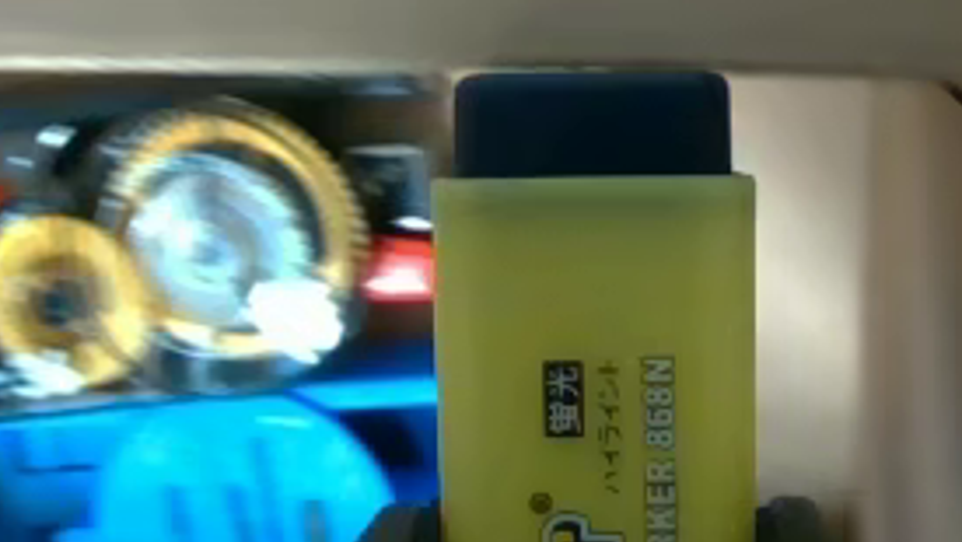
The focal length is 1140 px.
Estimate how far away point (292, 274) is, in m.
0.171
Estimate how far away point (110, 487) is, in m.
0.189
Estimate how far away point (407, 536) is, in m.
0.085
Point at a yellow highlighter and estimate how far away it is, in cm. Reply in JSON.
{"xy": [592, 208], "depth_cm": 8.1}
